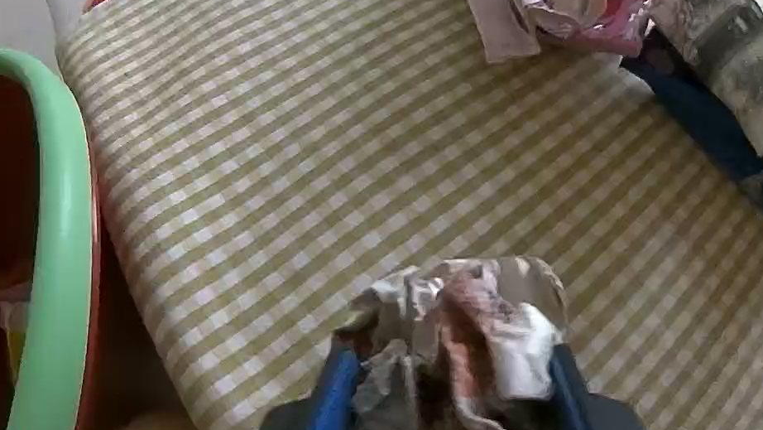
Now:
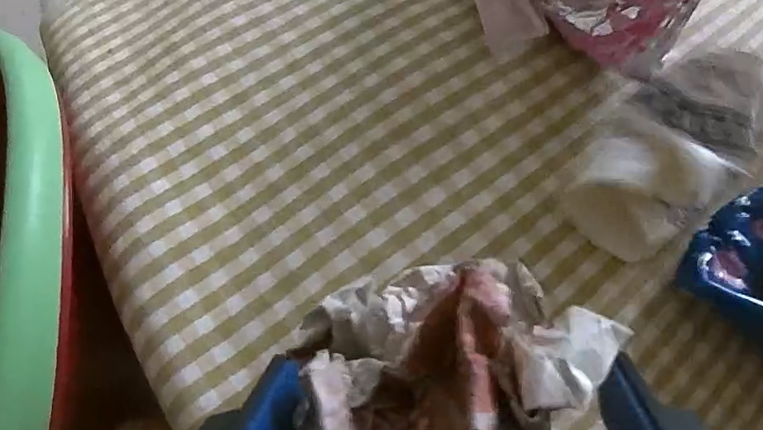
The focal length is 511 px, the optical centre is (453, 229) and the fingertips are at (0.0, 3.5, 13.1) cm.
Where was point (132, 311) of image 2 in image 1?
[153, 310]
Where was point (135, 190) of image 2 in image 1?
[154, 201]
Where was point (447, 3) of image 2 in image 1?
[433, 30]
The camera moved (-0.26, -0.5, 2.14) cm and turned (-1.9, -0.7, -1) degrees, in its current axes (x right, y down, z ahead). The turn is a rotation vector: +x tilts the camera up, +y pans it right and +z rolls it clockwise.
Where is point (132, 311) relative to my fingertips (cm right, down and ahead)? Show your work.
Same point in image 1: (153, 310)
Lens distortion: too large to triangulate
Depth by eye ≈ 13.9 cm
Right of the camera ≈ -10.3 cm
Down from the camera ≈ 2.6 cm
Offset = (right, down, depth) - fingertips = (-10.3, 2.6, 13.9) - (0.0, 3.5, 13.1) = (-10.3, -0.9, 0.8) cm
Between the fingers? no
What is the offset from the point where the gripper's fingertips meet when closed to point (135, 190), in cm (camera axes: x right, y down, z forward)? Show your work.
Same point in image 1: (154, 201)
Lens distortion: too large to triangulate
Depth by eye ≈ 15.1 cm
Right of the camera ≈ -11.0 cm
Down from the camera ≈ -1.3 cm
Offset = (right, down, depth) - fingertips = (-11.0, -1.3, 15.1) - (0.0, 3.5, 13.1) = (-11.0, -4.8, 2.0) cm
Between the fingers? no
